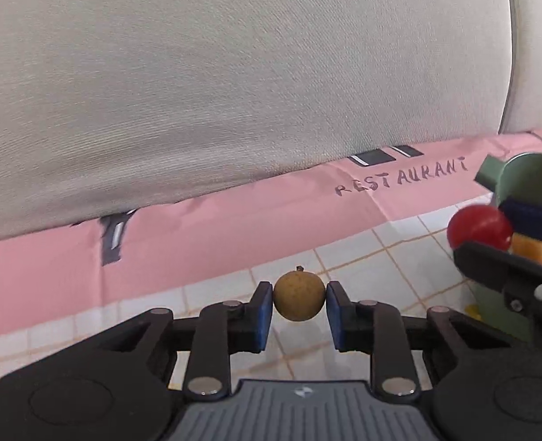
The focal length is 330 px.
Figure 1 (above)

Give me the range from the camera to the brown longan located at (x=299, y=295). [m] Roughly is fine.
Roughly 0.14 metres
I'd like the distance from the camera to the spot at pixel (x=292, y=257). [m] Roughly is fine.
Roughly 0.23 metres
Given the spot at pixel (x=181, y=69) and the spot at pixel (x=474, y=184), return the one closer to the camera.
The spot at pixel (x=181, y=69)
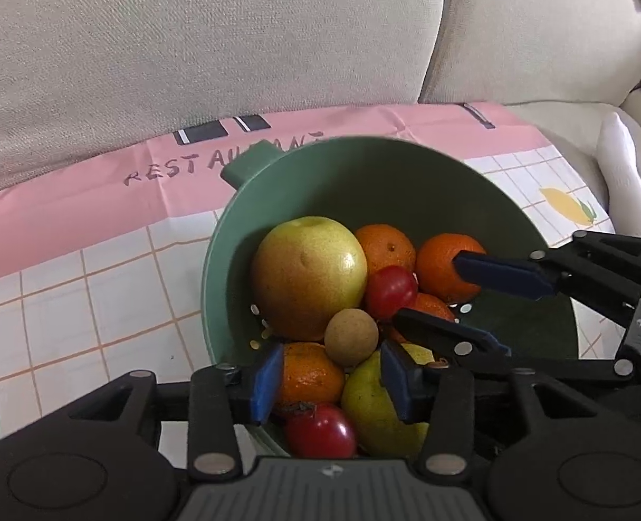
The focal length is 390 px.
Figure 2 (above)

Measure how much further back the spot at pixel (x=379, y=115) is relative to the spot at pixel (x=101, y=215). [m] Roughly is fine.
Roughly 0.13 metres
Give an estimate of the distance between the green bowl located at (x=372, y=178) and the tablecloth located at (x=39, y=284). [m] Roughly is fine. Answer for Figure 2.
Roughly 0.22 metres
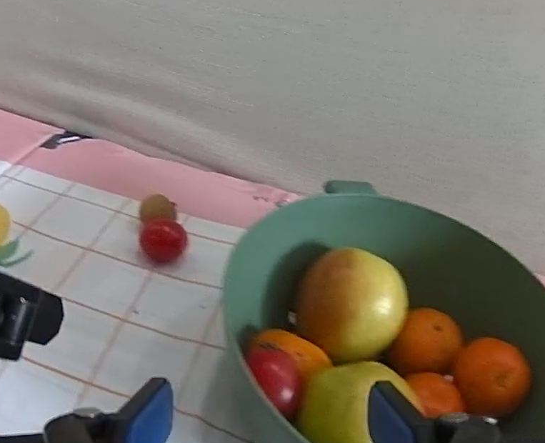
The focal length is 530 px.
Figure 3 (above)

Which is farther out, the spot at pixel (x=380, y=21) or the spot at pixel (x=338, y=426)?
The spot at pixel (x=380, y=21)
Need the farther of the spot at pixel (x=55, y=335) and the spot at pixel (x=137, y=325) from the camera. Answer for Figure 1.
The spot at pixel (x=55, y=335)
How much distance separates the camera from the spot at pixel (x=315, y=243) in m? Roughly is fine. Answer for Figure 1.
Roughly 0.24 metres
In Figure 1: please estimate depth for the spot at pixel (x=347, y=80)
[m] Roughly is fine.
Roughly 0.29 metres
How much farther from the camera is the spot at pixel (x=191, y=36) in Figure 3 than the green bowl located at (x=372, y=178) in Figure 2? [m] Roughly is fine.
0.24 metres
